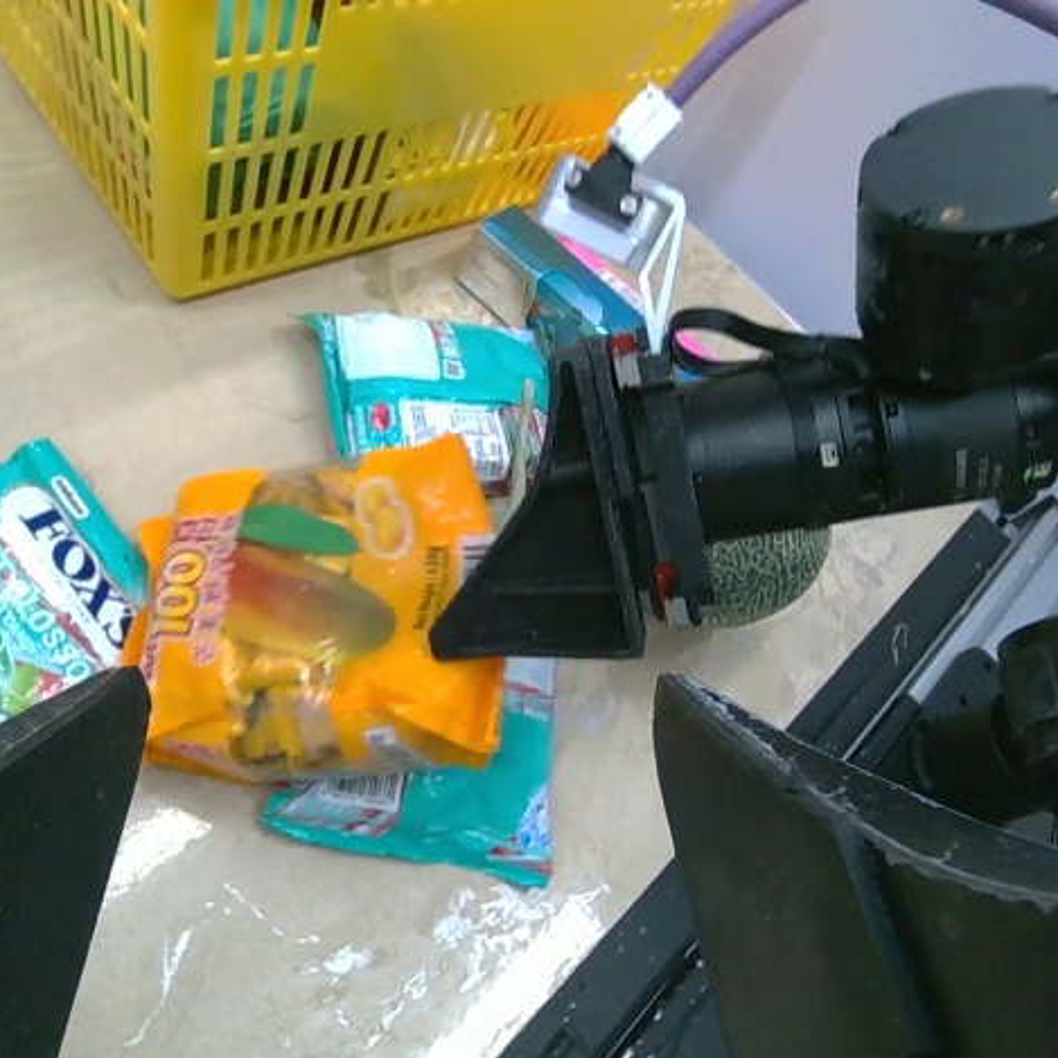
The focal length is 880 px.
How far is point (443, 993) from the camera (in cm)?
37.9
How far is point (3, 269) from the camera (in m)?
0.495
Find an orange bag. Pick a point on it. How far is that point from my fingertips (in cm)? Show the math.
Where the fingertips would meet: at (396, 694), depth ~ 14.8 cm
Orange bag: at (278, 644), depth ~ 34.8 cm
Ahead = object depth - fingertip depth = 34.8 - 14.8 = 20.0 cm
Right of the fingertips ~ -5.8 cm
Down from the fingertips ~ 1.3 cm
Straight-line distance = sqrt(ahead**2 + right**2 + down**2) = sqrt(20.0**2 + (-5.8)**2 + 1.3**2) = 20.9 cm
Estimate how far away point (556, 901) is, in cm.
41.4
